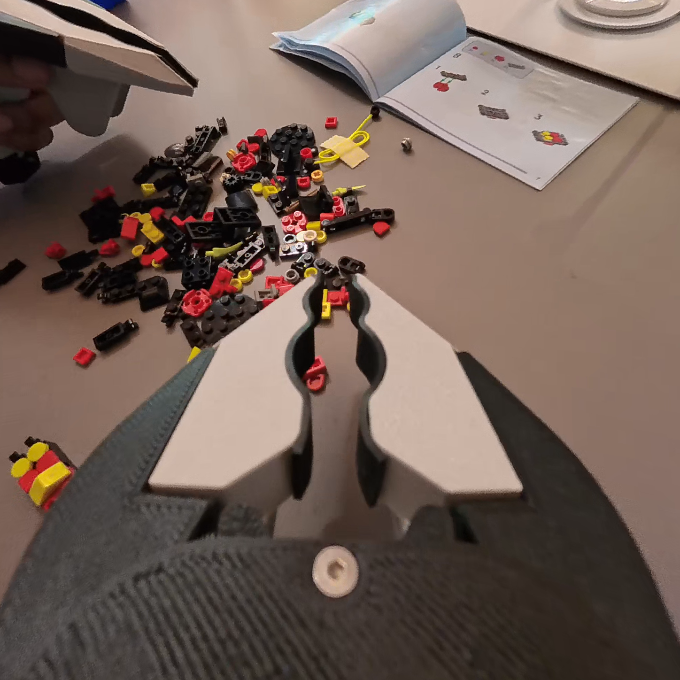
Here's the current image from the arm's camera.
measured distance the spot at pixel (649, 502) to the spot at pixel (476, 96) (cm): 25.1
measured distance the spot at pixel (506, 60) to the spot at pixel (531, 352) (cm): 22.9
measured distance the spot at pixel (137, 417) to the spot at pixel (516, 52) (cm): 34.1
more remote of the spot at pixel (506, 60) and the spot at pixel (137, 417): spot at pixel (506, 60)
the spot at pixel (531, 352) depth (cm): 17.3
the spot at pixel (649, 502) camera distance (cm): 14.5
